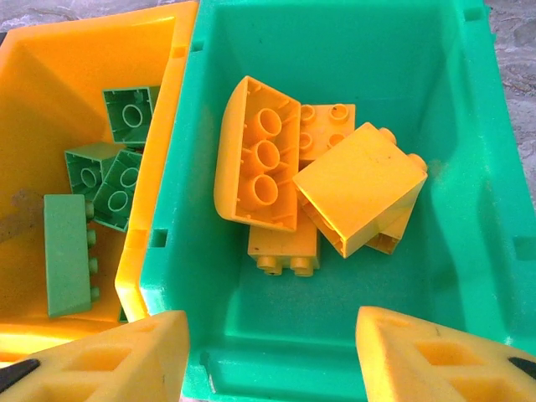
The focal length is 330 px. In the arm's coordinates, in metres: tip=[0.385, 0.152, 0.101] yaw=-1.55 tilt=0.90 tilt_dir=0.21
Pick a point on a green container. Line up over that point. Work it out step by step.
Green container: at (469, 167)
Where the gripper would land: (310, 336)
Error right in the picture ≈ 0.068 m
Error up in the picture ≈ 0.050 m
Picture right, in the arm's axes = (cos(yaw), sin(yaw)) = (cos(-1.55), sin(-1.55)) = (0.021, -1.000)
Picture up, in the arm's axes = (-sin(yaw), cos(yaw)) = (1.000, 0.021)
Move = error right × picture right + error up × picture up = 0.068 × (0.021, -1.000) + 0.050 × (1.000, 0.021) = (0.051, -0.067) m
New position = tip + move = (0.385, 0.152) + (0.051, -0.067) = (0.436, 0.085) m
Length of the move = √(0.051² + (-0.067)²) = 0.084 m
Lined up already (within 0.02 m)? 0.084 ≥ 0.02, so no
